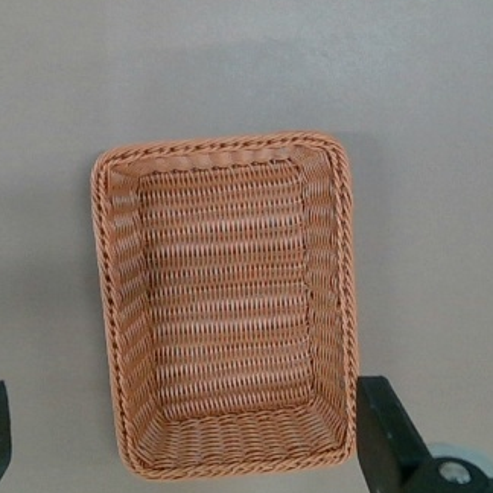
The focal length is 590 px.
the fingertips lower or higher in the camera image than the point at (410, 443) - higher
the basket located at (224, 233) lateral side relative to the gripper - right
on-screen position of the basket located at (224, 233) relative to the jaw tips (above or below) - above
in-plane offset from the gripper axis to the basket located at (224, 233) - right: 1.7cm, then down: 5.4cm
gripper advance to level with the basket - 44.5cm
